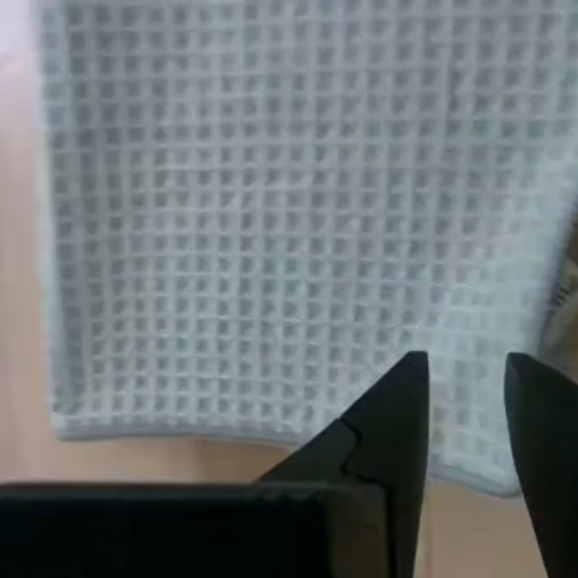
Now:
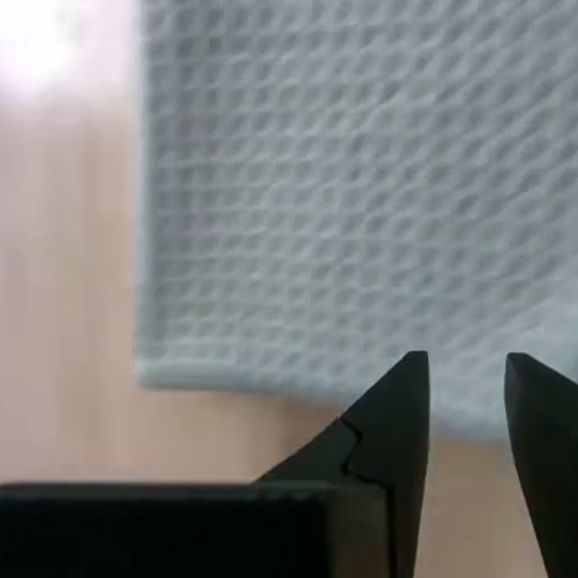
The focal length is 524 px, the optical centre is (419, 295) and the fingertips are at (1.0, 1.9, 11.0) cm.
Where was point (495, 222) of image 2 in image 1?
[363, 283]
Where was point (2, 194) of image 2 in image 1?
out of view
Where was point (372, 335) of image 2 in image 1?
[271, 379]
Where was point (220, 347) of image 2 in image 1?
[135, 397]
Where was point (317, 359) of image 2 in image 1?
[226, 402]
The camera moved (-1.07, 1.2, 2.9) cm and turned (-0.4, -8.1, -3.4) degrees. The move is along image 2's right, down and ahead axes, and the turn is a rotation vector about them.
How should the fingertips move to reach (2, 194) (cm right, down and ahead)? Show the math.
Match in image 1: out of view, so can't triangulate
Depth: about 19.3 cm
Right of the camera: about -15.6 cm
Down from the camera: about -3.8 cm
From the fingertips = (right, down, depth) - fingertips = (-15.6, -3.8, 19.3) - (1.0, 1.9, 11.0) = (-16.6, -5.7, 8.3) cm
Is that point where the fingertips would close? no
